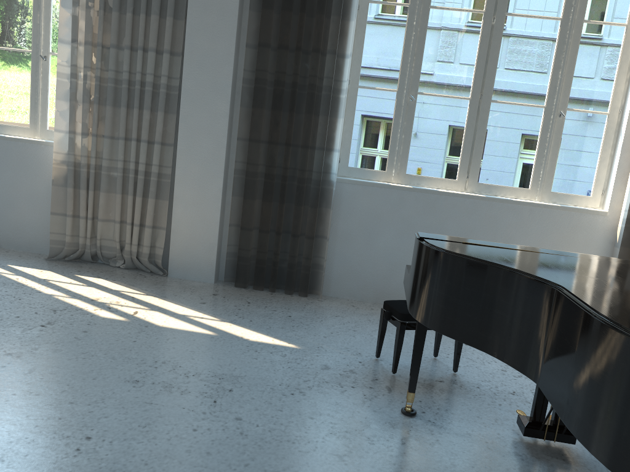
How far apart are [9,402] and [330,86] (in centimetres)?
278

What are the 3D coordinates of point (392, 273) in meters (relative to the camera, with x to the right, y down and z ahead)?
(0.59, 0.24, 4.16)

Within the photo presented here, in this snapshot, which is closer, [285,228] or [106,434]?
[106,434]

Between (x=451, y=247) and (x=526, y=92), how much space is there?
246 centimetres

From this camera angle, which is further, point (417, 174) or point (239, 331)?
point (417, 174)

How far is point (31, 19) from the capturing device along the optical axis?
429 cm

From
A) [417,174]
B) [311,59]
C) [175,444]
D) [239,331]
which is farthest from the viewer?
[417,174]

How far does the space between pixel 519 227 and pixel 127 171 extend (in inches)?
118

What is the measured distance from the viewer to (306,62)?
13.1ft

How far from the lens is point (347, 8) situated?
388cm

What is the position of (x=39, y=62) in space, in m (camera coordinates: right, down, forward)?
(-2.18, -1.43, 4.32)

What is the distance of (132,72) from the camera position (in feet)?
13.5

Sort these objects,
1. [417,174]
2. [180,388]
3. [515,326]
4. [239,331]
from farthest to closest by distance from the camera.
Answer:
[417,174]
[239,331]
[180,388]
[515,326]

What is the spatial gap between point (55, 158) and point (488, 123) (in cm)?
329

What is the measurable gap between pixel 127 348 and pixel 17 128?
265 cm

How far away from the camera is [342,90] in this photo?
13.0ft

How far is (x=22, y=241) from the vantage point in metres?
4.49

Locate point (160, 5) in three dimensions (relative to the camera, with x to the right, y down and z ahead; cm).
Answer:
(-112, -173, 396)

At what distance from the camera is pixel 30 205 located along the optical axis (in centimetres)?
443

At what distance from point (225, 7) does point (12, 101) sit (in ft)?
6.44

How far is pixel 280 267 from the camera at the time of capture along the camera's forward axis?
4238 mm

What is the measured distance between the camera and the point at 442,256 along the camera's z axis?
6.37ft

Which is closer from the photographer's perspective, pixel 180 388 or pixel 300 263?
pixel 180 388
